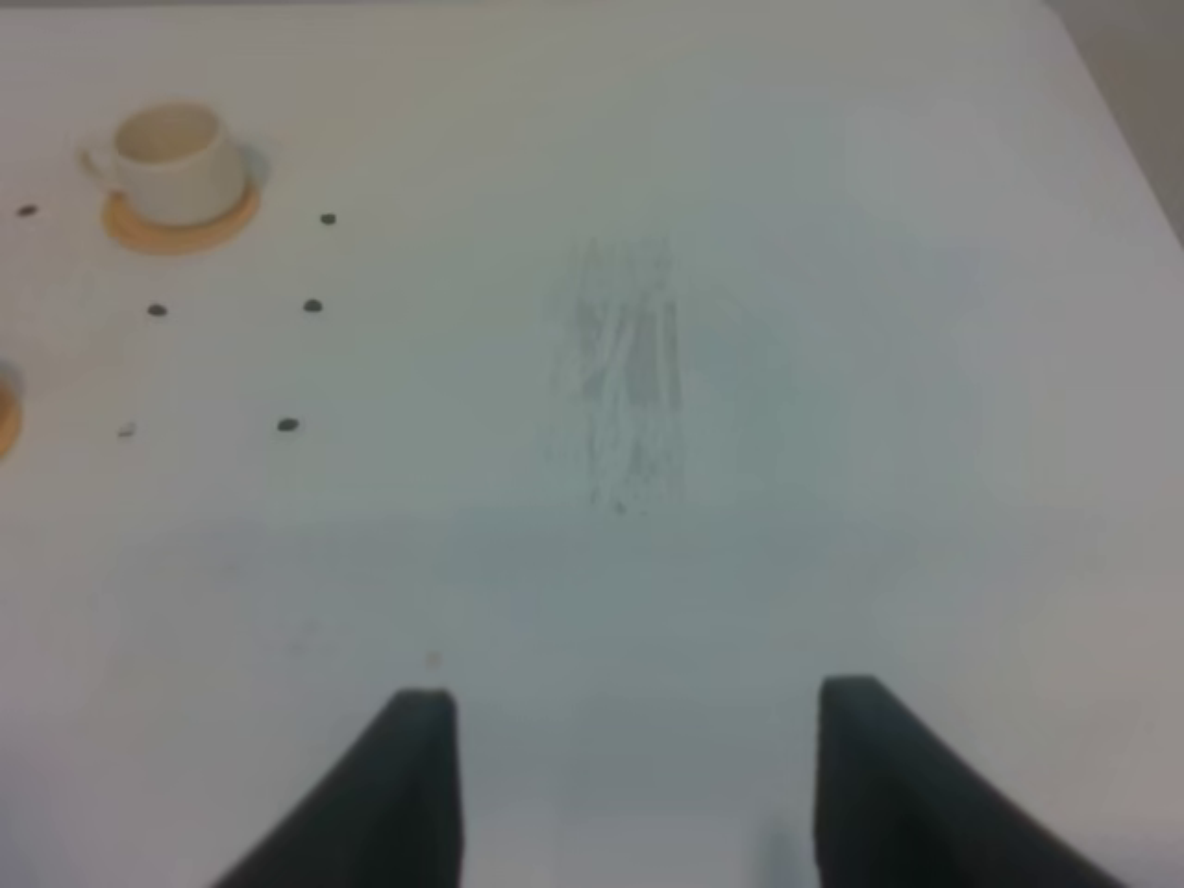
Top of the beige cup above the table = 1.7 inches.
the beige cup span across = 2.2 inches.
